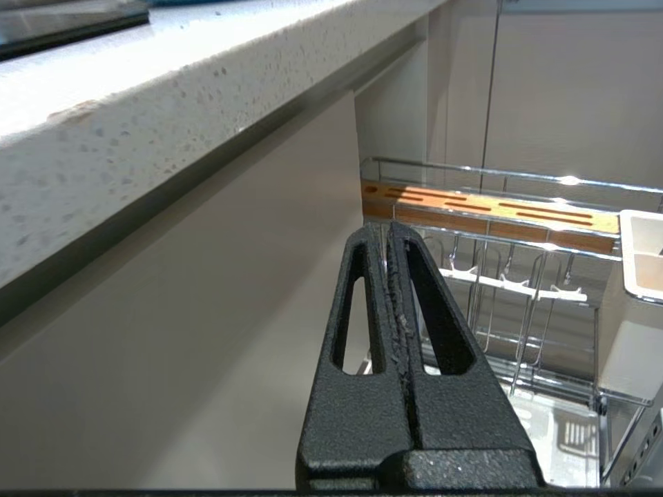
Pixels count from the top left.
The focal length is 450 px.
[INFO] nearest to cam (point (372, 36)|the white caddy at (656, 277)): point (372, 36)
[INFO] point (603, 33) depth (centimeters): 57.1
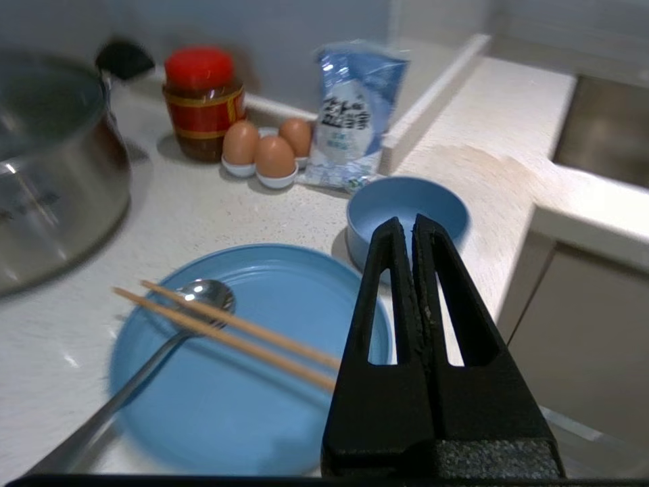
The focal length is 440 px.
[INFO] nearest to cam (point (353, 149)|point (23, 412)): point (23, 412)
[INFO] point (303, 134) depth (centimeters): 47.9
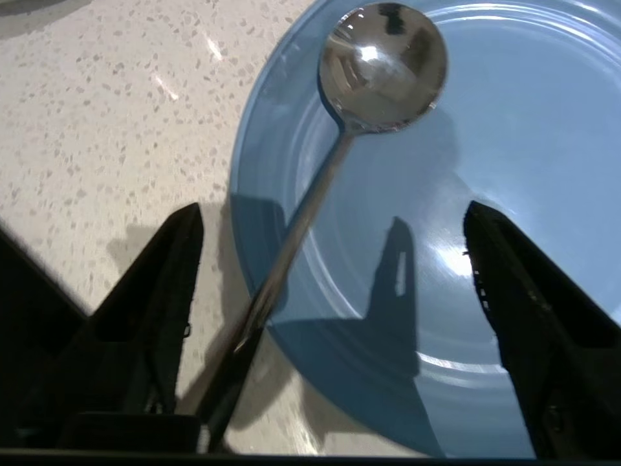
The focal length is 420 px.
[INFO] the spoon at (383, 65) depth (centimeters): 16.1
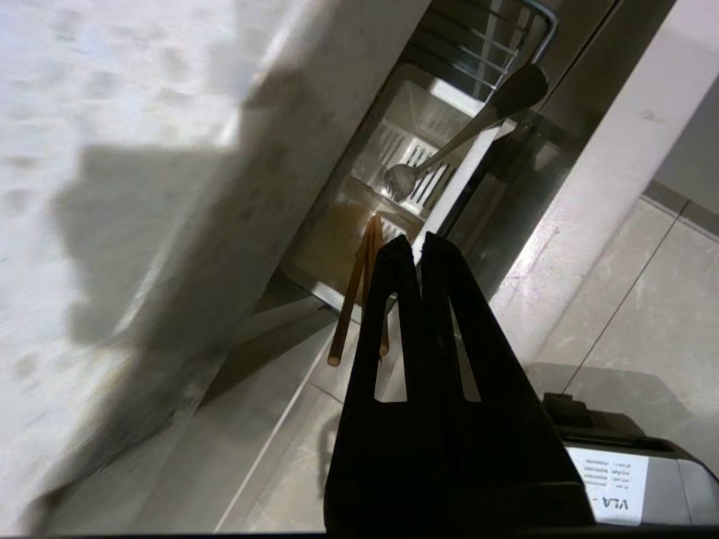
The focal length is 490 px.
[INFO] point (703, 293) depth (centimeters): 79.9
